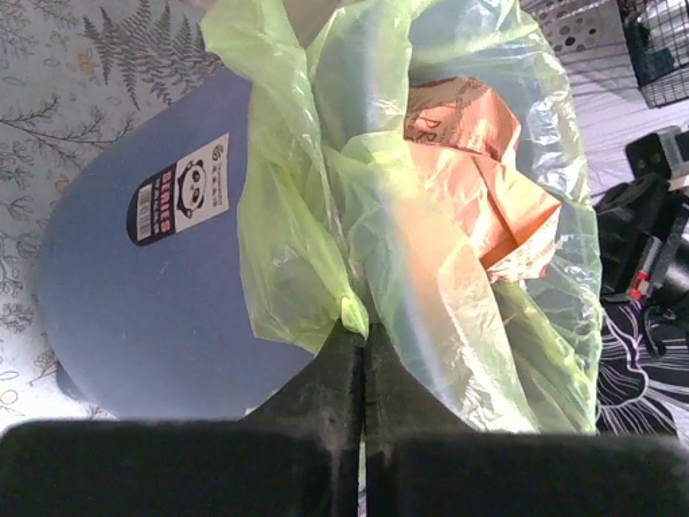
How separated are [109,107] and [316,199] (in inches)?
12.61

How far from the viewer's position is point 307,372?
0.100 meters

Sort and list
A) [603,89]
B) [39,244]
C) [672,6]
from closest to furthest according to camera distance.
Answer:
1. [39,244]
2. [672,6]
3. [603,89]

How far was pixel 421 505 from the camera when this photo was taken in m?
0.032

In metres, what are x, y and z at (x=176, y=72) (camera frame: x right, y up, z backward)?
(-0.140, 0.156, -0.446)

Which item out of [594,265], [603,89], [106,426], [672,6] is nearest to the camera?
[106,426]

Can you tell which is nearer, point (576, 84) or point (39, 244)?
point (39, 244)

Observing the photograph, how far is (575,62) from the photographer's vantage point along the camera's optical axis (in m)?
0.853

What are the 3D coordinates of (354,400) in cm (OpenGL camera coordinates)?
(0.2, -2.5, -9.0)

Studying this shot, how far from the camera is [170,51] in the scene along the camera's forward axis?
0.443m

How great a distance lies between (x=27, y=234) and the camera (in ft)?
1.080

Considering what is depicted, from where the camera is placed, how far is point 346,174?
13.2 cm

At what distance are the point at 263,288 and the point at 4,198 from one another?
264 millimetres

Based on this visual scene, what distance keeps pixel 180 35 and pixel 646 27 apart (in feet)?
1.874

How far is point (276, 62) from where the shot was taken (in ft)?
0.433

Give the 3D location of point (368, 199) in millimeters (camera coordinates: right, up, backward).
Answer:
(6, 14, -131)

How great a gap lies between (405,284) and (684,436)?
0.839 meters

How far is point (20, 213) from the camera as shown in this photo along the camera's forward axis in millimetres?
328

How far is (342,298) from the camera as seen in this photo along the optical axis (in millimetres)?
127

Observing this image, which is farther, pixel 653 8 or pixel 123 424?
pixel 653 8

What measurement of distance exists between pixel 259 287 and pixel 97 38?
341mm

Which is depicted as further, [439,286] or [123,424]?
[439,286]

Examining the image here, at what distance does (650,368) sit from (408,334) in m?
0.810
